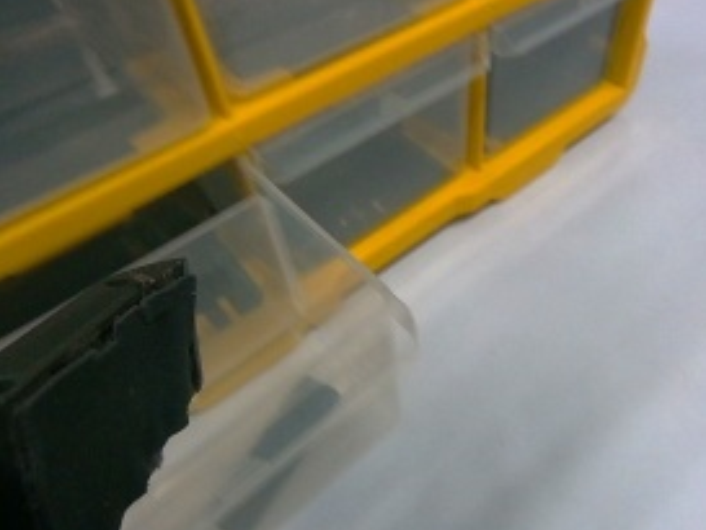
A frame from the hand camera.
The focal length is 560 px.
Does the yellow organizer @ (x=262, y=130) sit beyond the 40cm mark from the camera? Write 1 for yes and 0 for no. 0
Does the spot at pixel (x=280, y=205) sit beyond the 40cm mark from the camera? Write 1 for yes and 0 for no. 0
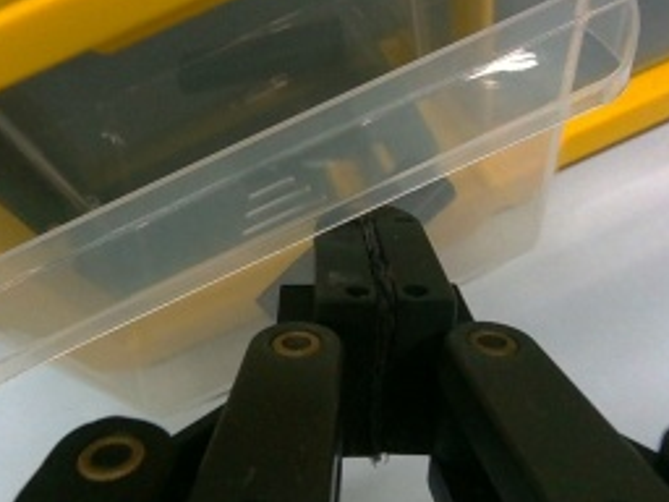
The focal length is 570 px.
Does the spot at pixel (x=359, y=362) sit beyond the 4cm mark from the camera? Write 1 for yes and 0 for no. 1
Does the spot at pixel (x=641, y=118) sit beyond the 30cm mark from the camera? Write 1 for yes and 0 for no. 0
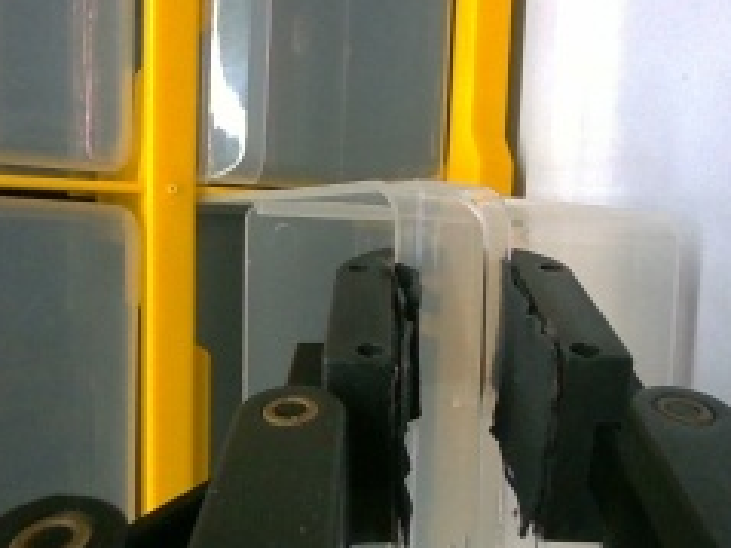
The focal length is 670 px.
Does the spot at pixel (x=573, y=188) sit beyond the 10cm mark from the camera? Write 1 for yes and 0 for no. 1
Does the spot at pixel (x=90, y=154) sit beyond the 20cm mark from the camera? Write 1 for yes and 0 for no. 0
